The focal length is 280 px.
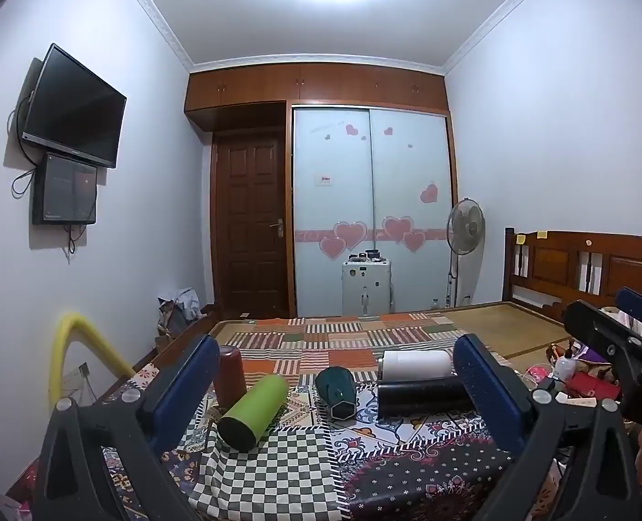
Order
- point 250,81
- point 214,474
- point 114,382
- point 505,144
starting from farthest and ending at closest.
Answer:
point 250,81
point 505,144
point 114,382
point 214,474

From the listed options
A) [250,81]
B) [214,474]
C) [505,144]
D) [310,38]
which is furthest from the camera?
[250,81]

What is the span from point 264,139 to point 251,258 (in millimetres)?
1309

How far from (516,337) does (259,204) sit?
8.620ft

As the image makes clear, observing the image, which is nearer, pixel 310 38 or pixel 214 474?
pixel 214 474

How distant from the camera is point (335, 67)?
2193mm

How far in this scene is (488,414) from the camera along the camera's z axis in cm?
7.6

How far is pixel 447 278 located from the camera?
2441 mm

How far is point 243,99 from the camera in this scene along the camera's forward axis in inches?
86.26

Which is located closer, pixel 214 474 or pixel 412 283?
pixel 214 474

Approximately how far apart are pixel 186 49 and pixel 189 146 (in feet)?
3.243

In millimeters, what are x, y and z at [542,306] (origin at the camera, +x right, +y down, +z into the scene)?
(1310, 286, 1278)

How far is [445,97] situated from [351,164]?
4.083ft

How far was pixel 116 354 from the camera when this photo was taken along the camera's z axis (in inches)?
46.94

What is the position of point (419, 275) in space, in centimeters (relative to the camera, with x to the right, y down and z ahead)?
(88.4, 13.4, 243.6)

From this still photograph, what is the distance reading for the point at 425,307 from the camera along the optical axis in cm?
245.8

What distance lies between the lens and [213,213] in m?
2.902

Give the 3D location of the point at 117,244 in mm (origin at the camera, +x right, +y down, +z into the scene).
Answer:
(-1220, -91, 1363)

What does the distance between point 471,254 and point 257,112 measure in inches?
92.49

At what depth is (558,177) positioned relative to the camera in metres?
1.101

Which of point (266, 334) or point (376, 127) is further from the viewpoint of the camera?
point (376, 127)

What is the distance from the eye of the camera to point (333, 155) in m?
2.326

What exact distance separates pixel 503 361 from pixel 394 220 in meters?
1.695
